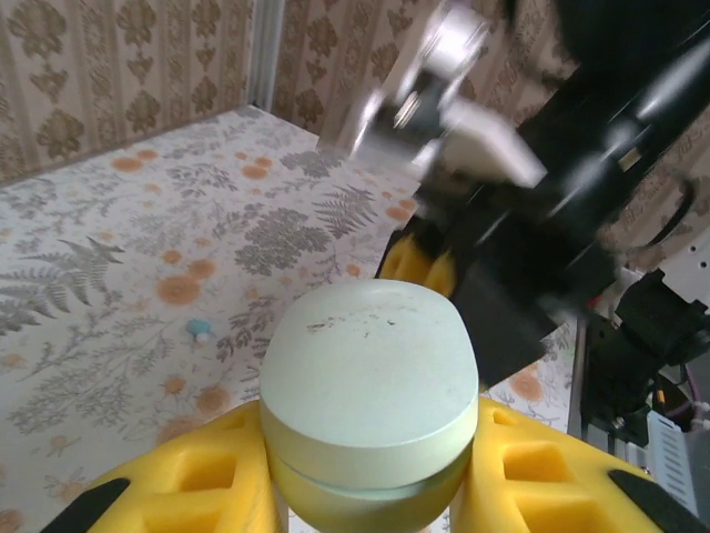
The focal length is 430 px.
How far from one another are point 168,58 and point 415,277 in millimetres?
689

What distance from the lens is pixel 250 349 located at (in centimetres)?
43.3

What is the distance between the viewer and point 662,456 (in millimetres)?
460

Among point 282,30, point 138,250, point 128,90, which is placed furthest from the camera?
point 282,30

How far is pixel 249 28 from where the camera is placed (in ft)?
2.719

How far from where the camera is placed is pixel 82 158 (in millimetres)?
615

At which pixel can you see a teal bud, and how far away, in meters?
[201, 329], 0.428 meters

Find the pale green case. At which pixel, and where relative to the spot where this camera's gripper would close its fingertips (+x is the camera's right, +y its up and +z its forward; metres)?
(372, 389), offset (0.000, 0.015, -0.026)

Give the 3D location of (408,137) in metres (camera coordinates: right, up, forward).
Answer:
(0.017, 0.045, 0.151)

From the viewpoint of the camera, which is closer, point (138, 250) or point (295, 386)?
point (295, 386)

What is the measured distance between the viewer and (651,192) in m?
0.695

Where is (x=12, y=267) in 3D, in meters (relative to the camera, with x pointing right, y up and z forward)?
(-0.353, 0.000, 0.436)

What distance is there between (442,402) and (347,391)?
0.015m

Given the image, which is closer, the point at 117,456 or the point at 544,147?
the point at 544,147

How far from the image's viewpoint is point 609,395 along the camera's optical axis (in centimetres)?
49.8

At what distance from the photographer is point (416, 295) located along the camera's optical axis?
0.290 feet

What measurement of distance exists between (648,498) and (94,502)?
8.1 centimetres

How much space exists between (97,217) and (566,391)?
597 mm

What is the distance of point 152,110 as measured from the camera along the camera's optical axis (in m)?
0.718
